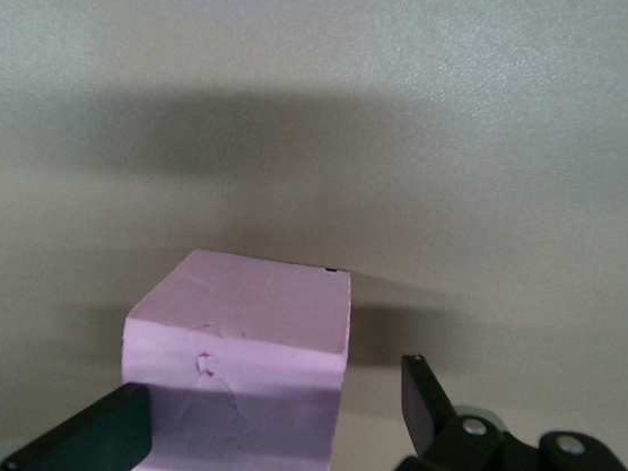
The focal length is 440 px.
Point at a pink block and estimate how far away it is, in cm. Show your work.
Location: (236, 342)
Endpoints: (122, 361), (346, 361)
Size in pixels = 346 − 122 = 224 px
True size ≈ 6.4 cm
Depth = focal length × true size ÷ size in pixels = 440 × 6.4 ÷ 224 = 12.6 cm
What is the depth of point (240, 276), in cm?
15.5
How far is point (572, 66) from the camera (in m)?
0.142
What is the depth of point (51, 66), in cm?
16.2
